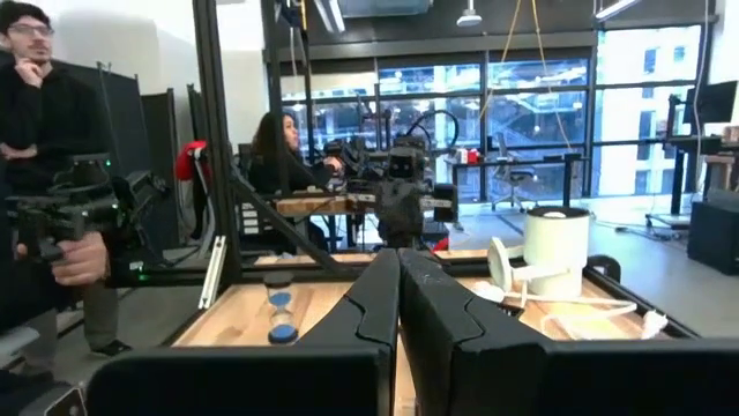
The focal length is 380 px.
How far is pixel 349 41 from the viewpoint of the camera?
4377mm

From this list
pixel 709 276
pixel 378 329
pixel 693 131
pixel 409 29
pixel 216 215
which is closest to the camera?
pixel 378 329

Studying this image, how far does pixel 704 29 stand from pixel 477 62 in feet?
8.389

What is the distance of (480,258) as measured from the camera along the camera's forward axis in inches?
32.05

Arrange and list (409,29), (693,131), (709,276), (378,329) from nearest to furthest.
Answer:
(378,329), (709,276), (693,131), (409,29)

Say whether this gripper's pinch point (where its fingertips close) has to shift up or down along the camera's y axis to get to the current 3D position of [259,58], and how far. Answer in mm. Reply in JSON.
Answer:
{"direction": "up", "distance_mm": 1445}

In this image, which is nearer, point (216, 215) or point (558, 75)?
point (216, 215)

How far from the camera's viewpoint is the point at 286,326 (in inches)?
22.66

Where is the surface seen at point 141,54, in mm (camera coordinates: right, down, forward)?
(-2078, -1367, 3400)

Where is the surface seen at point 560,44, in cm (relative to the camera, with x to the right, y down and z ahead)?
(225.1, -185.8, 432.3)

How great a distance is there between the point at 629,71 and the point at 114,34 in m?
5.464

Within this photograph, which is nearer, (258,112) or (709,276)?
(709,276)

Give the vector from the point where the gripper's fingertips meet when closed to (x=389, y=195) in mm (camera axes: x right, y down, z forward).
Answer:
(23, -31, 465)

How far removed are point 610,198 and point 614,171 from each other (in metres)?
0.324

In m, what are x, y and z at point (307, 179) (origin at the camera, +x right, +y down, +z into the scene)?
(-0.325, -0.131, 2.031)

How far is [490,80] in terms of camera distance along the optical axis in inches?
174.57

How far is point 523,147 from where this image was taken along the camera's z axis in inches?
178.73

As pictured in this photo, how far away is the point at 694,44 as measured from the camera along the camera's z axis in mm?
4270

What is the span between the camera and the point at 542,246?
636 millimetres

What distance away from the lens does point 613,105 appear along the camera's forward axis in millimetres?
4402

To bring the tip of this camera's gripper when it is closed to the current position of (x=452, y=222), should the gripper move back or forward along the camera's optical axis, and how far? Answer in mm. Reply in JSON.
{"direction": "forward", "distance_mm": 516}

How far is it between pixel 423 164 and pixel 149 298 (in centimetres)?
278.6

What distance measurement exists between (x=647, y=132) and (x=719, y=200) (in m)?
1.898

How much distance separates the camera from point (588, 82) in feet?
14.385

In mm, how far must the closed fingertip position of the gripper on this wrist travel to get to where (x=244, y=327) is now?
566

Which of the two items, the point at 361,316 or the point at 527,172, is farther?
the point at 527,172

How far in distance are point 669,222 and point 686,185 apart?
1.771 ft
